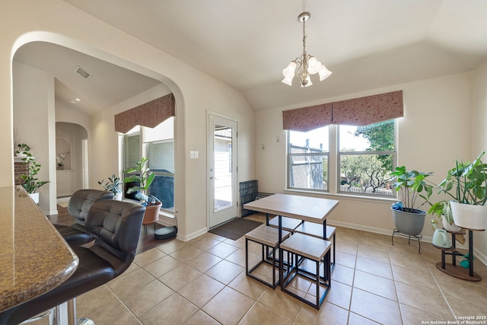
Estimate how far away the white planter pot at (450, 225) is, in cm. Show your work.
Endpoints: (441, 217), (460, 231)
Physical span ≈ 27.9 cm
Span in the image = √((460 - 441)² + (231 - 217)²) = 24 px
Focal length ≈ 190 px
Distance = focal length · physical span / span in the image = 190 · 27.9 / 24 = 220.9 cm
